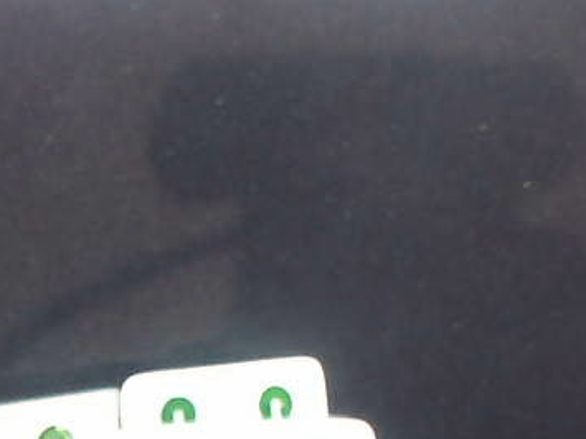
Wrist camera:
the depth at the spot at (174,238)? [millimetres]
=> Around 144 mm.
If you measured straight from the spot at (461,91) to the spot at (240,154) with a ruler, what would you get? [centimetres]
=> Best guess: 4.7 cm.
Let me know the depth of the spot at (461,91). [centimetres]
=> Its depth is about 15.5 cm.
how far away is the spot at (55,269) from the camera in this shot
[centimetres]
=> Looks like 14.1 cm.
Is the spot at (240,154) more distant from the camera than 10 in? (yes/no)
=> no
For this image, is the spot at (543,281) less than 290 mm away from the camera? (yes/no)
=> yes
